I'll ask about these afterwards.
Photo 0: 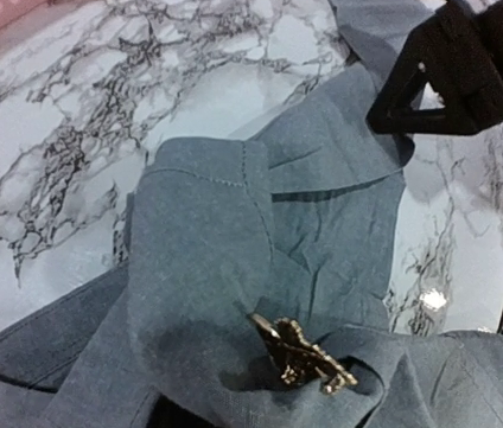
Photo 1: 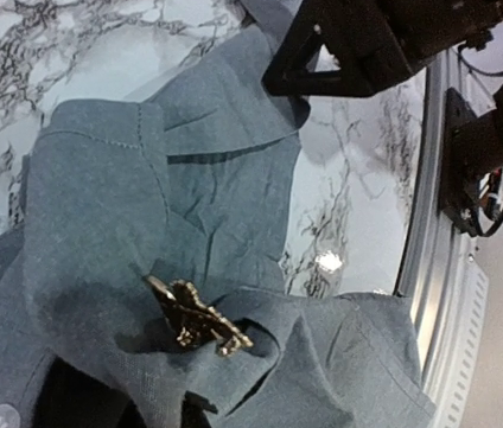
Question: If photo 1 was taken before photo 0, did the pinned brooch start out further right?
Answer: No

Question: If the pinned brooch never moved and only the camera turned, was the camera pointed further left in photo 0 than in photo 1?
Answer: Yes

